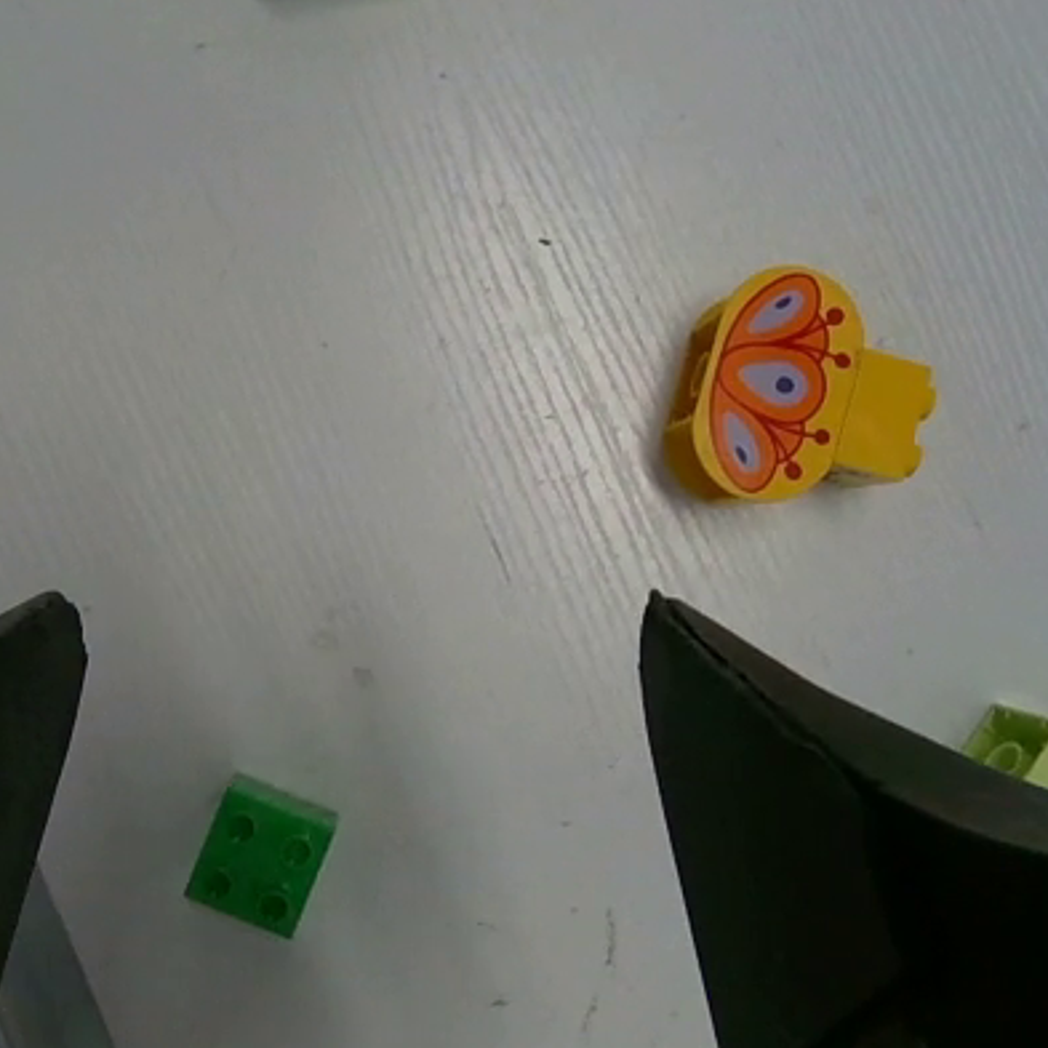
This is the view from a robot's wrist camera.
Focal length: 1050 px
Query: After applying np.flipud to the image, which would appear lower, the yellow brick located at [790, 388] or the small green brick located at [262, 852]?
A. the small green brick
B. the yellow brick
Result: B. the yellow brick
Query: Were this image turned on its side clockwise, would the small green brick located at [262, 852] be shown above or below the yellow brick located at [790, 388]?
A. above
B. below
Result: A. above
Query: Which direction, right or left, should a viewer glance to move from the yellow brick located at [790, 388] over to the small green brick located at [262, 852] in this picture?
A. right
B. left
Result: B. left
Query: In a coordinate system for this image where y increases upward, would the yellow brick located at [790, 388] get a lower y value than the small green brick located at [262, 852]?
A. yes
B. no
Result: B. no
